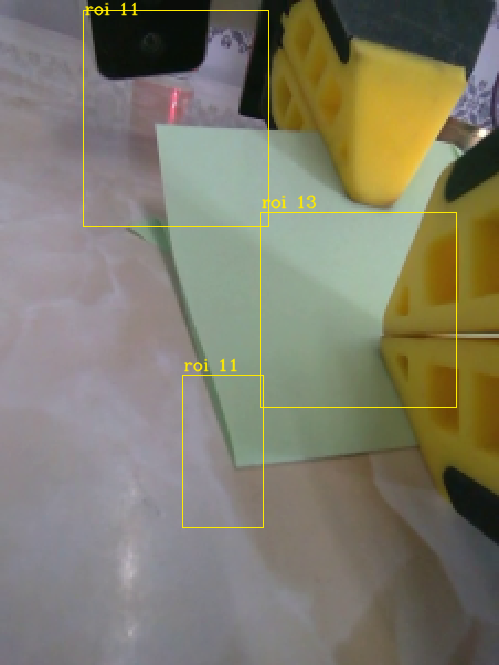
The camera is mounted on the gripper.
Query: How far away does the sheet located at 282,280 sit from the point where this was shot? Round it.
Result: 4 in
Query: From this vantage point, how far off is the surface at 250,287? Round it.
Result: 4 in
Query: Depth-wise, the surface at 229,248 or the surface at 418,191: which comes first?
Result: The surface at 229,248
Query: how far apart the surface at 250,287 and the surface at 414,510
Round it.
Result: 2 in
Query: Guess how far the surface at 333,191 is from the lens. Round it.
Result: 5 in
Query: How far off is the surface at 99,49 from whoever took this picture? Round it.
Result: 5 in
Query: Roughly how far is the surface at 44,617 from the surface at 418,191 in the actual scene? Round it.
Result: 5 in
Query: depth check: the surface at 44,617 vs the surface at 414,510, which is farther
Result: The surface at 414,510
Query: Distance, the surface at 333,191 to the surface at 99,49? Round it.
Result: 4 in
